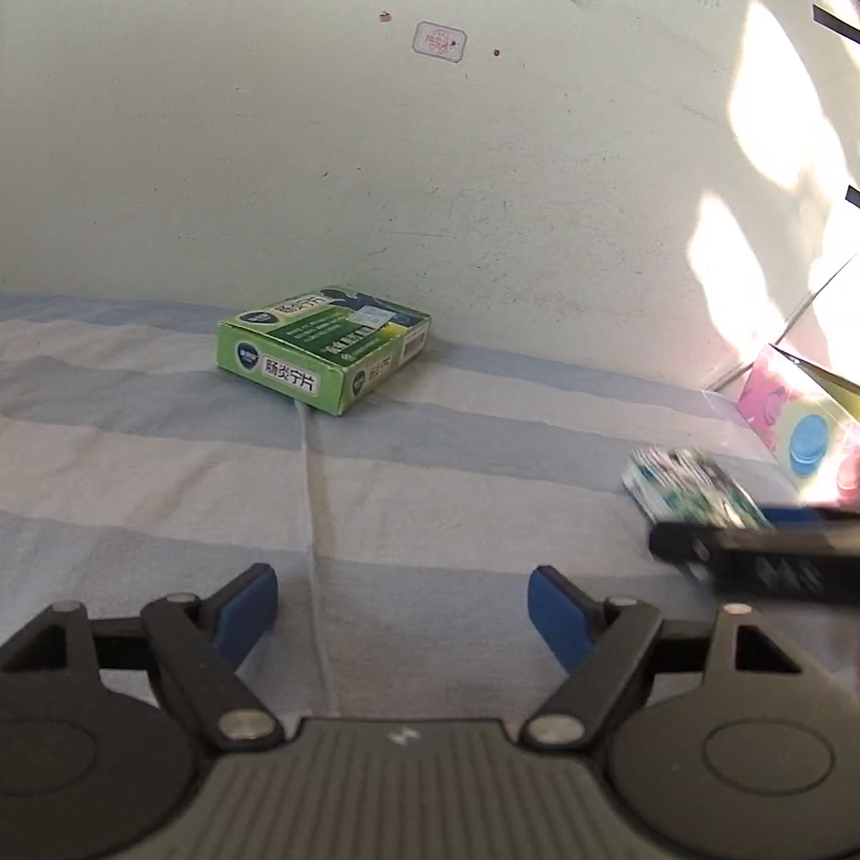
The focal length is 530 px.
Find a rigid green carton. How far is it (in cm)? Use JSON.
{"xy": [326, 348], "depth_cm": 25.4}
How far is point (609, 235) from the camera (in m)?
0.36
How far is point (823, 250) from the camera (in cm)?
36.3
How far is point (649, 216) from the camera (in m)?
0.35
